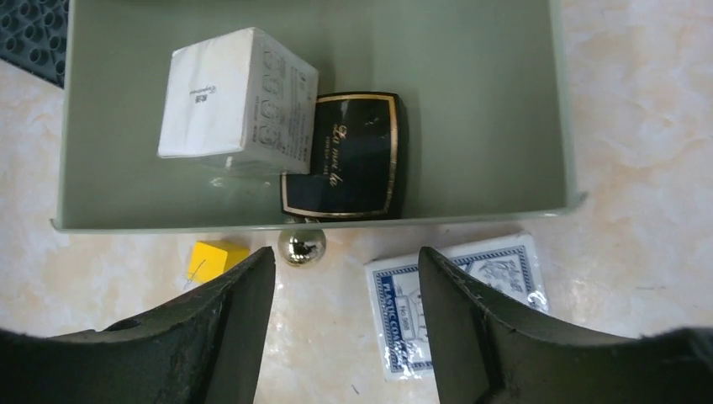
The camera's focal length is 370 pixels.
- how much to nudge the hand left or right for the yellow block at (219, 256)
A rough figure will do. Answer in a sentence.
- It comes to 3 in left.
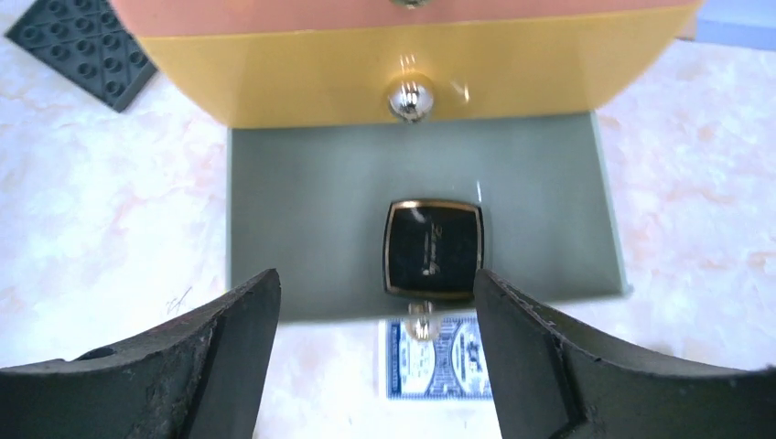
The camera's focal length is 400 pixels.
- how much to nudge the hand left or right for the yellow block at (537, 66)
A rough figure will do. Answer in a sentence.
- It comes to 3 in right.
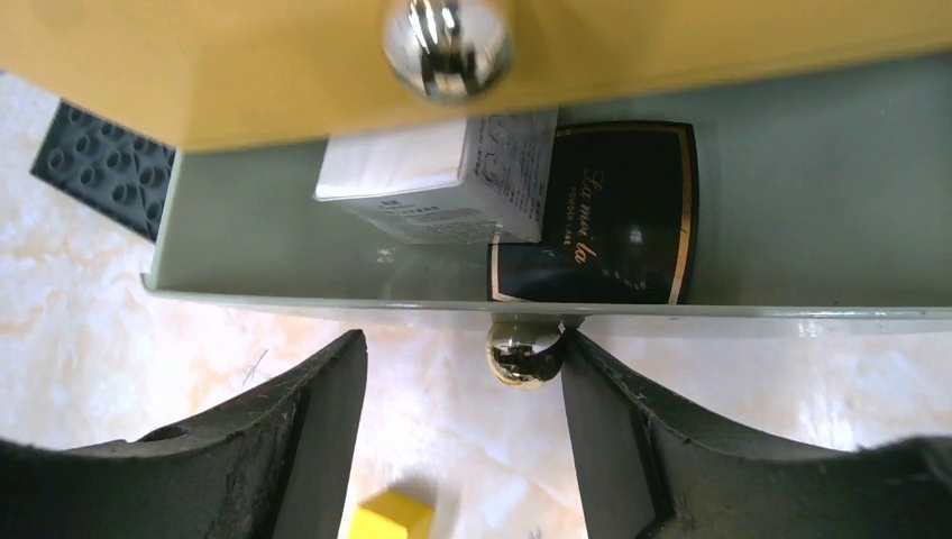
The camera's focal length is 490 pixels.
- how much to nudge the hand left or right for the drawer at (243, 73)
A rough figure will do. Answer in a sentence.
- It comes to 2 in left.
